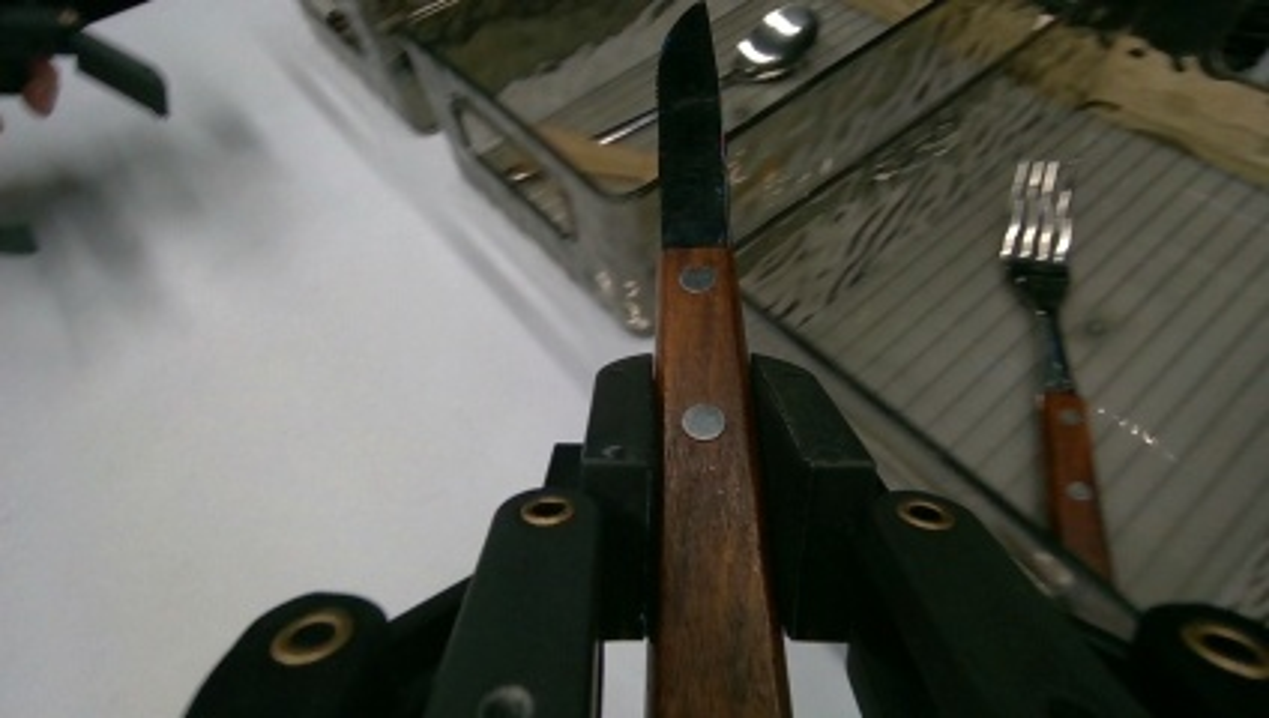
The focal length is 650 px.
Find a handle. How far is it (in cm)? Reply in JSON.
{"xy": [1075, 525], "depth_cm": 19.2}
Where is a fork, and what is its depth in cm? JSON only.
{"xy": [1037, 234], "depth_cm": 26.6}
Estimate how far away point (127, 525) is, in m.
0.241
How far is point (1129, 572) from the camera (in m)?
0.195
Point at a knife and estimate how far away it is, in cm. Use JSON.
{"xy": [716, 668], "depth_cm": 6.3}
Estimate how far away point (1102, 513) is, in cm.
19.3
